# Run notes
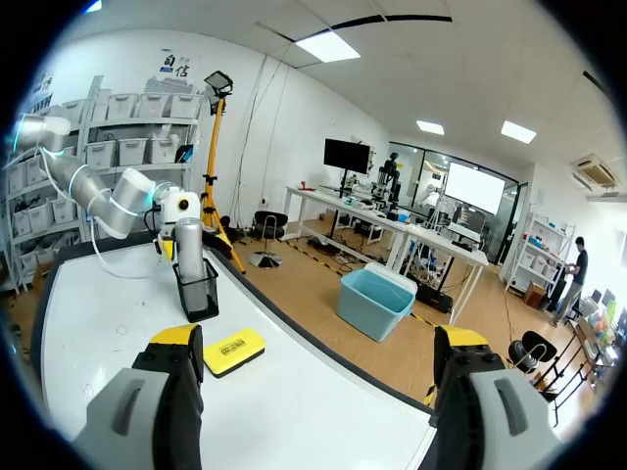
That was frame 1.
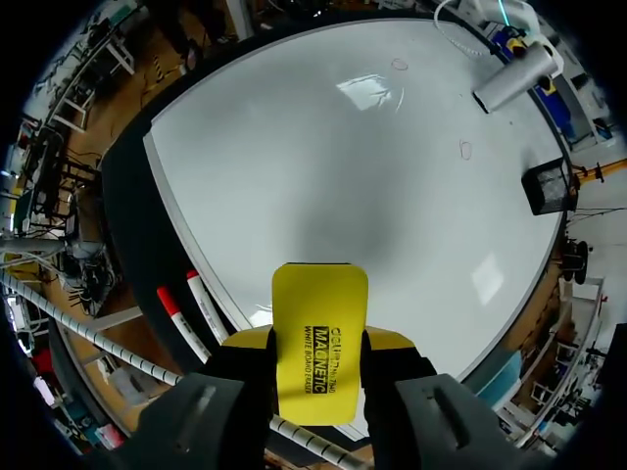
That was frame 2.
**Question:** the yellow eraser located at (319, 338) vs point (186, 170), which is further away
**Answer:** point (186, 170)

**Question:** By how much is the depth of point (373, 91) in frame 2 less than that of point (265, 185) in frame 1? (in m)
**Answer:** 2.73

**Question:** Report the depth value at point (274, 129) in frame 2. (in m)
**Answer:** 0.20

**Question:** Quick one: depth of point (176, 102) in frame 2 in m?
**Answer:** 0.20

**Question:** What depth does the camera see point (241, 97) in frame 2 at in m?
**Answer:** 0.21

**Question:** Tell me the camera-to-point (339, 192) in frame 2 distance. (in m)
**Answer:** 0.20

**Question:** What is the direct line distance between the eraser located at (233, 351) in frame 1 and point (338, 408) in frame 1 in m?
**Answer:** 0.19

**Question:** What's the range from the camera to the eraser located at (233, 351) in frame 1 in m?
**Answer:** 0.28

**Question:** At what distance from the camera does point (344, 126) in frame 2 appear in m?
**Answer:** 0.21

